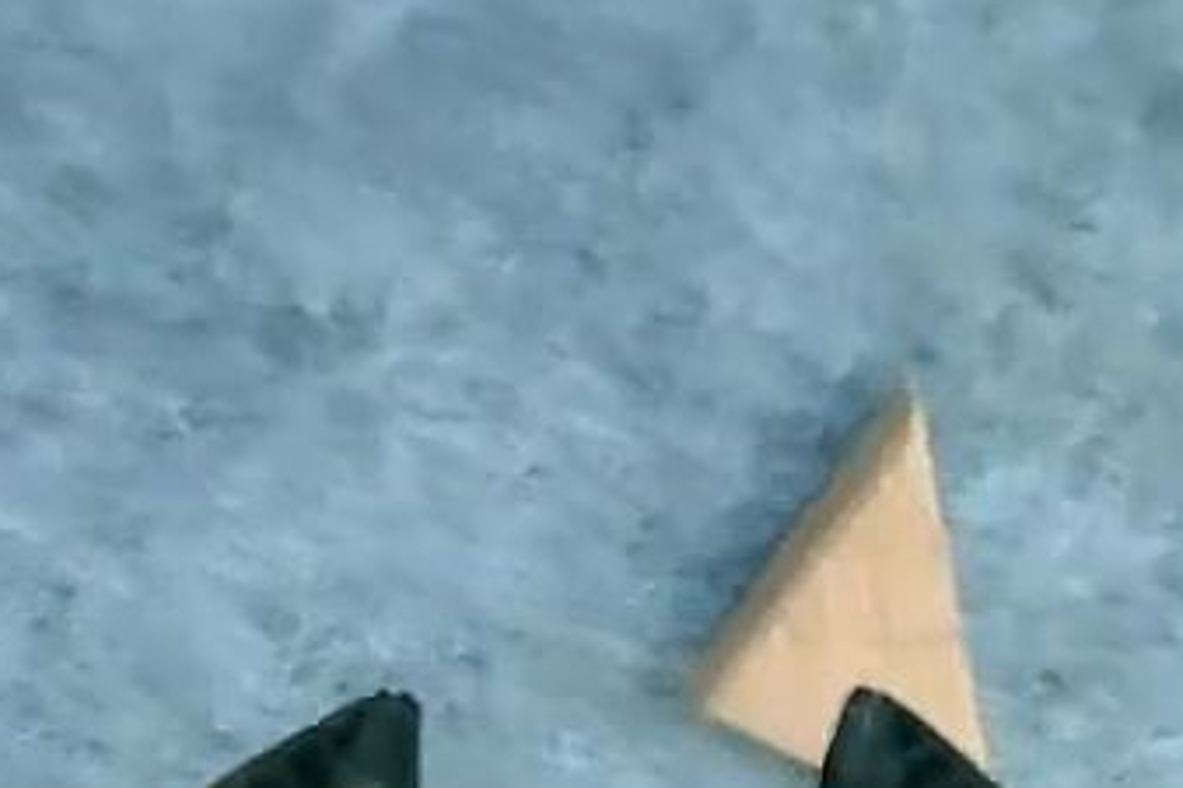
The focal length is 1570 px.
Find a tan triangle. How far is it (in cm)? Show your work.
Location: (855, 607)
Edge pixels: (726, 622), (953, 579)
Size in pixels = sqrt((953 - 726)**2 + (622 - 579)**2) = 231 px
Actual size ~ 2.1 cm
Distance = focal length * actual size / size in pixels = 1570 * 2.1 / 231 = 14.3 cm
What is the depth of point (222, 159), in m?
0.134
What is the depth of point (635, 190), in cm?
13.5
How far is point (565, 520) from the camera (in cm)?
14.7
